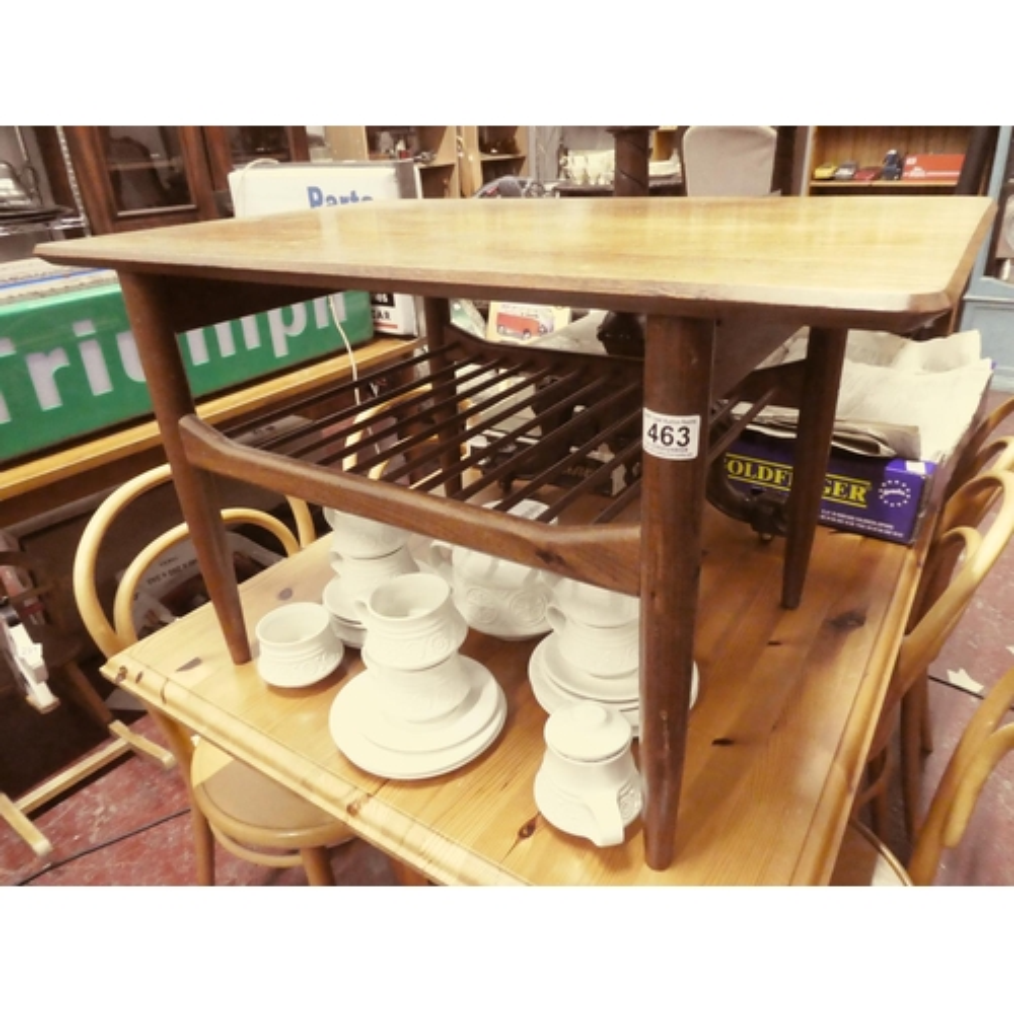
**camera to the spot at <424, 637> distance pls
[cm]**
103.4 cm.

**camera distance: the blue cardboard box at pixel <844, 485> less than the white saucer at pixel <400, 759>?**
no

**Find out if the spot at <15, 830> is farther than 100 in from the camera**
no

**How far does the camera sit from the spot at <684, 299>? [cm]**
Depth: 73.9 cm.

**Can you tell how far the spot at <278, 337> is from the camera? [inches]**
80.6 in or so.

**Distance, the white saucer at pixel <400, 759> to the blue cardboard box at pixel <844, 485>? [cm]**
Roughly 68.0 cm.

